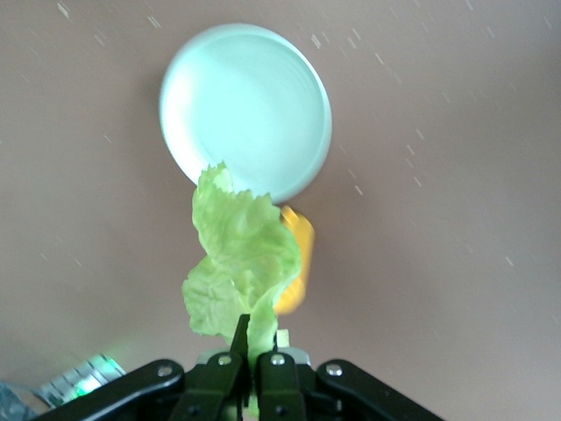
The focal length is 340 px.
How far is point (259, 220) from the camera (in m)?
0.15
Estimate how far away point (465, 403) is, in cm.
52.7
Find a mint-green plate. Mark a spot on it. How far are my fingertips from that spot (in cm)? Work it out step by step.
Where the fingertips would meet: at (260, 335), depth ≈ 16.4 cm
Mint-green plate: at (244, 103), depth ≈ 40.3 cm
Forward = object depth - fingertip depth = 40.3 - 16.4 = 23.9 cm
Right of the fingertips ≈ -3.5 cm
Down from the fingertips ≈ -18.9 cm
Total distance = sqrt(forward^2 + right^2 + down^2) = sqrt(23.9^2 + (-3.5)^2 + (-18.9)^2) = 30.7 cm
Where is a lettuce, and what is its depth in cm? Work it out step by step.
Pixel: (252, 262)
Edges: (210, 334), (259, 196)
Apparent size = sqrt((259 - 210)^2 + (334 - 196)^2) = 146 px
True size ≈ 6.8 cm
Depth = focal length * true size / apparent size = 340 * 6.8 / 146 = 15.8 cm
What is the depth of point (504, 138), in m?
0.38
